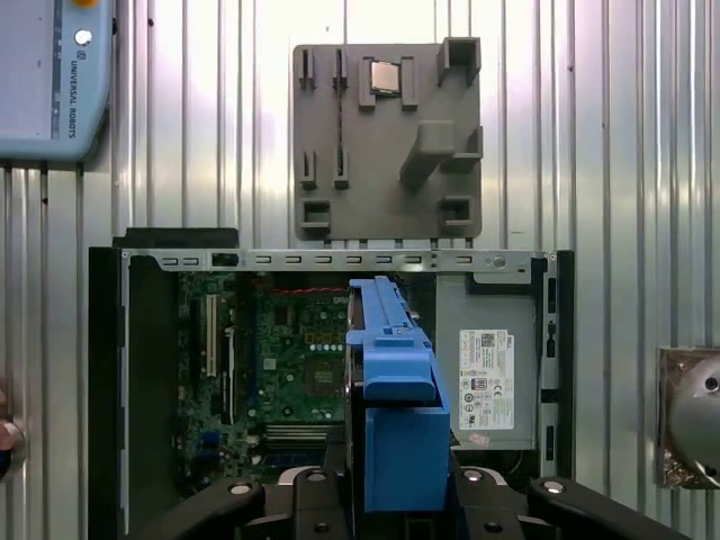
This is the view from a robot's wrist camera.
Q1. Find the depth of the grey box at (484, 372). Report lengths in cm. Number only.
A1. 34.5

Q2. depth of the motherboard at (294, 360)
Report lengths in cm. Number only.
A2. 48.4

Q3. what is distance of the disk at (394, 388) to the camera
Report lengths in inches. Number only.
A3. 4.2

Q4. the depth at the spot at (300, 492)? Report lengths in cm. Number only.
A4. 10.4

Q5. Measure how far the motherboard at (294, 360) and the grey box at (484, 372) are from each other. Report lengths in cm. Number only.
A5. 21.7

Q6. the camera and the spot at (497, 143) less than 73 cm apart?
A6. Yes.

